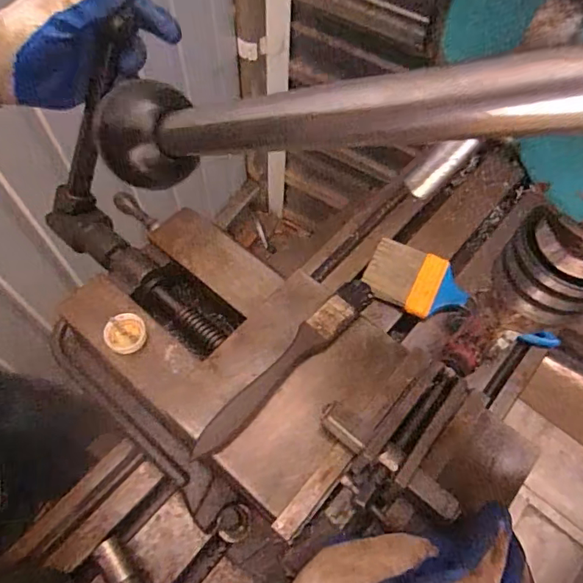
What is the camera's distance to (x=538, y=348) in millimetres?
484

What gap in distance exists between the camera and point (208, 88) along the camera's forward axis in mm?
1232

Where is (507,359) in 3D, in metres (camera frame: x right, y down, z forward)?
(0.213, 0.067, 0.481)

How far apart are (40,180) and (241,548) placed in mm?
821

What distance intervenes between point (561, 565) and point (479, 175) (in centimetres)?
45.7

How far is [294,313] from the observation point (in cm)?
37.4

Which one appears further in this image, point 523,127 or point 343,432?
point 343,432

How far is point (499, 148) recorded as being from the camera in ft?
1.95

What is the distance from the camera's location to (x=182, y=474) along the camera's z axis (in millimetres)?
412

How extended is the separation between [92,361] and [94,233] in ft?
0.40

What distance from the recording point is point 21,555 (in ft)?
1.27

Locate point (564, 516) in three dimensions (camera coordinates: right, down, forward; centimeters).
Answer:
(32.2, 26.6, 57.6)

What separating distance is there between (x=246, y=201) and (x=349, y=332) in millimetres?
1291

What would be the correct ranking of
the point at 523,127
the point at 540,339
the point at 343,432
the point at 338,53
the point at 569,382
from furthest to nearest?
the point at 569,382, the point at 338,53, the point at 540,339, the point at 343,432, the point at 523,127

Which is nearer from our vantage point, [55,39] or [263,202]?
[55,39]

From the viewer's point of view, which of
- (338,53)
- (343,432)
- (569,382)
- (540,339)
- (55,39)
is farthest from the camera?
(569,382)

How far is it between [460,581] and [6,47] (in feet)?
1.46

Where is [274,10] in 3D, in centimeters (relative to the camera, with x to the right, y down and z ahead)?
(-3.8, -61.2, 106.1)

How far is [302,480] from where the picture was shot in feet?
1.05

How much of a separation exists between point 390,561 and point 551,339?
323 millimetres

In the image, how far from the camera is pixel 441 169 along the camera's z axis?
0.14 metres

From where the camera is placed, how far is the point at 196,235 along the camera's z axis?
45.9 cm
